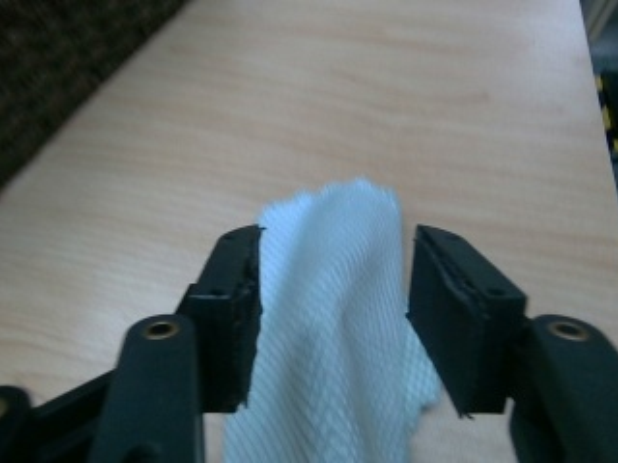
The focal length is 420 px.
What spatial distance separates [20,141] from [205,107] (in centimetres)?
10.1

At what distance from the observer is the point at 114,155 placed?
0.757 feet

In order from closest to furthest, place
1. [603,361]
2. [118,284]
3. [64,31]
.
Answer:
[603,361]
[118,284]
[64,31]

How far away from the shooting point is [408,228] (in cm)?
20.0

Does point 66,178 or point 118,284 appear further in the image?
point 66,178

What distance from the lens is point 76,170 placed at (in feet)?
0.74

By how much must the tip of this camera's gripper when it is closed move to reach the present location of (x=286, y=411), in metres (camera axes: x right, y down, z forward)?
(-0.014, 0.052, 0.024)

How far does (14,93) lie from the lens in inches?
8.20

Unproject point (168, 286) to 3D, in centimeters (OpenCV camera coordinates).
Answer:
(-6.2, 2.4, 18.3)

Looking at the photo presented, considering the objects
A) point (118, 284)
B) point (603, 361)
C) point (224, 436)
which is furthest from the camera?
point (118, 284)

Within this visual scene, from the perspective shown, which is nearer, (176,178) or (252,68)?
(176,178)

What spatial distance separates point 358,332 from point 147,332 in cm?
9.9

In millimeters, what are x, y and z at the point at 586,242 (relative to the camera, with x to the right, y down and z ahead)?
(128, 5, 196)

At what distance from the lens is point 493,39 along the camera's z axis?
29.5 centimetres

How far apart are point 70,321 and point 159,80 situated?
0.553 ft

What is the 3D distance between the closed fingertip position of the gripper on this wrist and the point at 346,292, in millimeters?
48

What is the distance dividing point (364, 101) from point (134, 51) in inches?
6.46

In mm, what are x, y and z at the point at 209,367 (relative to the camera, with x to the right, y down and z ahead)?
(-18, 24, 75)

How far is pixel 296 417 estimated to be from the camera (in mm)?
134

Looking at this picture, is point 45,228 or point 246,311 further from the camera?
point 45,228

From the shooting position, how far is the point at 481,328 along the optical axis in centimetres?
7.1

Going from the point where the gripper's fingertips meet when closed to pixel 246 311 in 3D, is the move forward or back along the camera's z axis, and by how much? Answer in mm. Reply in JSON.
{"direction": "back", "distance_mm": 32}

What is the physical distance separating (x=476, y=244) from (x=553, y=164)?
0.07 metres

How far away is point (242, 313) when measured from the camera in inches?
3.07

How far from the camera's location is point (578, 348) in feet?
0.21

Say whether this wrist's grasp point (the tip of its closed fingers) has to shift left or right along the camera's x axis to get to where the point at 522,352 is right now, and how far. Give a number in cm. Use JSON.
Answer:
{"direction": "right", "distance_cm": 2.9}

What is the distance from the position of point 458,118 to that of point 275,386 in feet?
0.61
